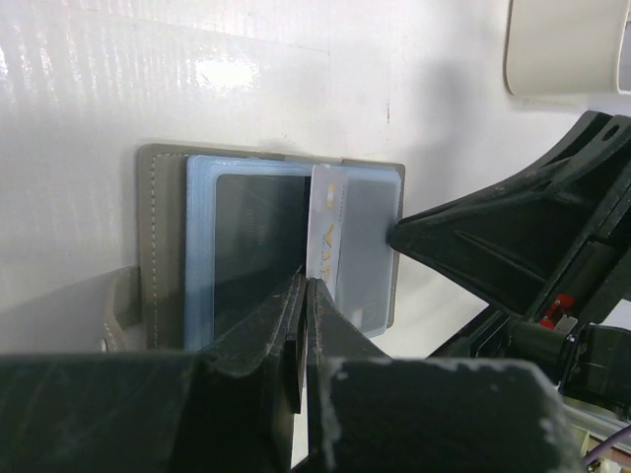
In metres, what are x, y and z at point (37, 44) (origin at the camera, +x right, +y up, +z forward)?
(-0.075, 0.052, 0.102)

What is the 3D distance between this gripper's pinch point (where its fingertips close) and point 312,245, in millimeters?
17

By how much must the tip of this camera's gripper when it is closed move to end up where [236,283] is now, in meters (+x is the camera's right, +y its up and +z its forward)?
(-0.027, -0.001, 0.000)

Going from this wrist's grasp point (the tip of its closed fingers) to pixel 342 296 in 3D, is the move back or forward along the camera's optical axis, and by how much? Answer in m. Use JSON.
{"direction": "forward", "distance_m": 0.048}

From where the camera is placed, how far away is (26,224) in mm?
107

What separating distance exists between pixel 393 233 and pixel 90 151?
0.154 m

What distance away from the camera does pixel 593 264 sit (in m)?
0.168

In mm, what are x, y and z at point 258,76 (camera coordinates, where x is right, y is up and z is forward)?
(-23, 64, 152)

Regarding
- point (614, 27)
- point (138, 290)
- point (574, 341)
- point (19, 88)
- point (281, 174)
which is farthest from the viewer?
point (574, 341)

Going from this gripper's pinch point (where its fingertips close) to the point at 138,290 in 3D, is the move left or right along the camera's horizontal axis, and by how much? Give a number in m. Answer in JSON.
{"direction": "left", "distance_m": 0.058}

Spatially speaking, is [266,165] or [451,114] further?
[451,114]

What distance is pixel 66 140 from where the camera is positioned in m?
0.110

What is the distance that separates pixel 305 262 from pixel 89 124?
8.9 centimetres

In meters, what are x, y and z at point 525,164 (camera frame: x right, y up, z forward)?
(0.216, 0.077, 0.398)

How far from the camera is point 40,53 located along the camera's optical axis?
0.337ft

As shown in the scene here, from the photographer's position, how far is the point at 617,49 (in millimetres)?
261

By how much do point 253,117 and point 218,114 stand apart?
0.016 metres

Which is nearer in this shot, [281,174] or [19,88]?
[19,88]

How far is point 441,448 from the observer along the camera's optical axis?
29 millimetres

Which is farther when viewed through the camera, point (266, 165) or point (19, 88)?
point (266, 165)

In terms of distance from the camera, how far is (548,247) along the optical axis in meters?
0.180

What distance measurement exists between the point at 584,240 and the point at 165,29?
0.608 feet

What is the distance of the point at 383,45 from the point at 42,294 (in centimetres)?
18.9

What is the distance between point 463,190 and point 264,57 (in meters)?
0.208

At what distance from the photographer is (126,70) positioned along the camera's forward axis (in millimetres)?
118

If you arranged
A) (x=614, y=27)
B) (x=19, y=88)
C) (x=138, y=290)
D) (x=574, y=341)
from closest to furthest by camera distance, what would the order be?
(x=19, y=88) < (x=138, y=290) < (x=614, y=27) < (x=574, y=341)

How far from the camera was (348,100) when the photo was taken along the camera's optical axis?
0.628 feet
